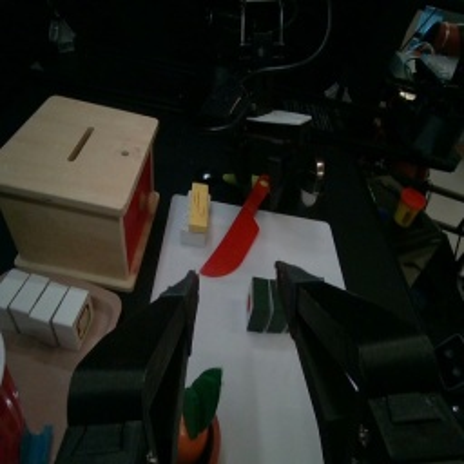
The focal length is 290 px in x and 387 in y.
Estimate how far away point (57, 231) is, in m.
0.329
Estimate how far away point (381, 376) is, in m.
0.071
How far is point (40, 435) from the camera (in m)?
0.257
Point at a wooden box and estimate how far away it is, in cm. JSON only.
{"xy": [80, 198], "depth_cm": 30.1}
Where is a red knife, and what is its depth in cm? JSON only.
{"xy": [240, 240], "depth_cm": 45.3}
